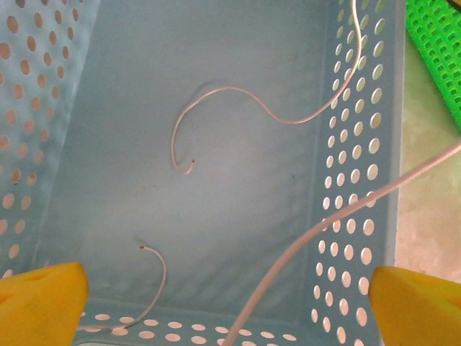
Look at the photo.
**Left of the end effector or right of it, where's the green basket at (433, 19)?**
right

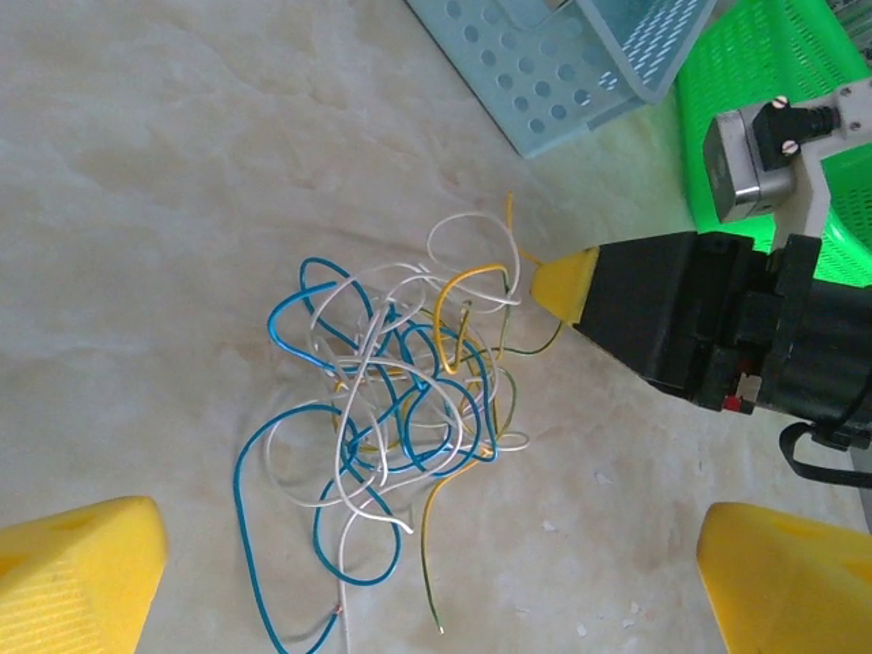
**Left of the end effector or right of it, where's the blue basket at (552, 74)?**
right

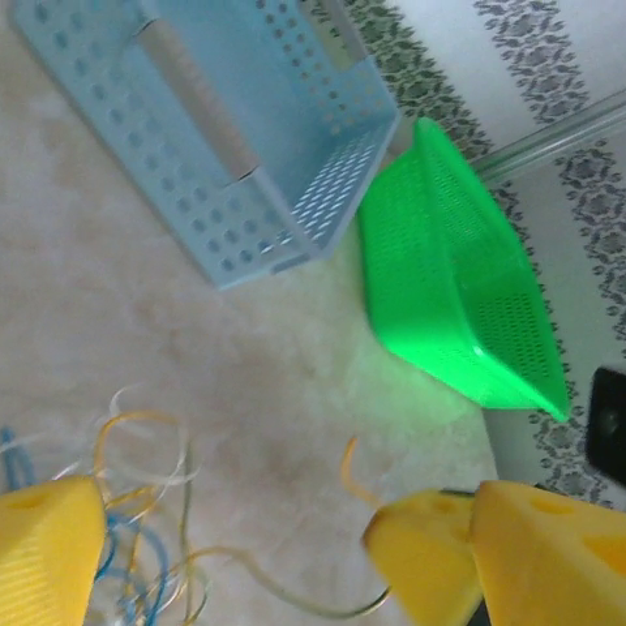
**Left of the end effector or right of it, where's the blue basket at (201, 97)?**
left

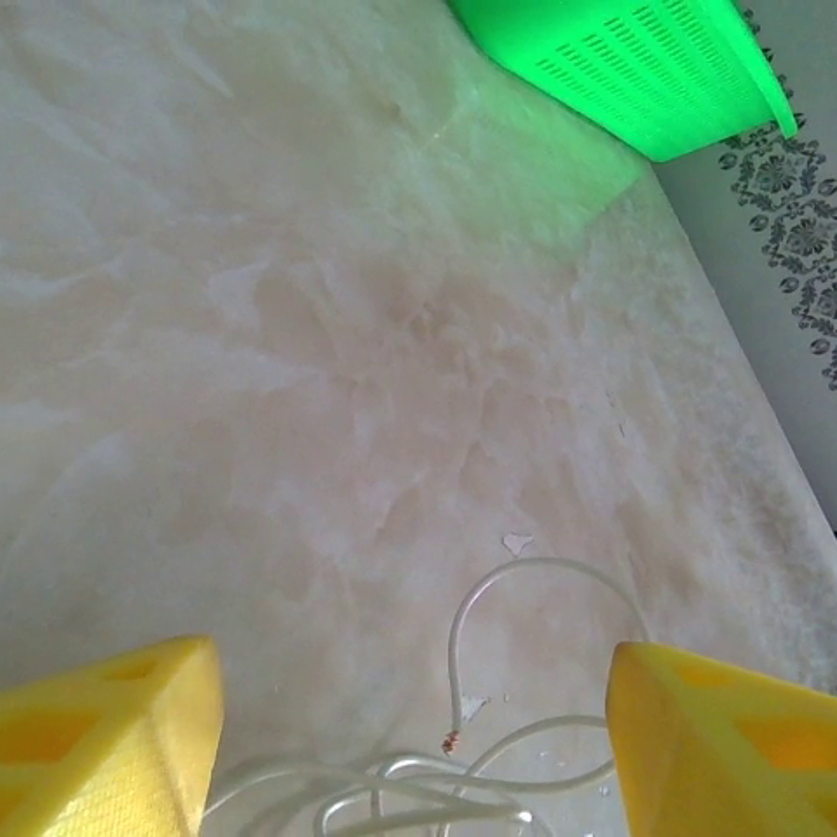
**Left of the end effector or right of it, where's the green basket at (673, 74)?**
right

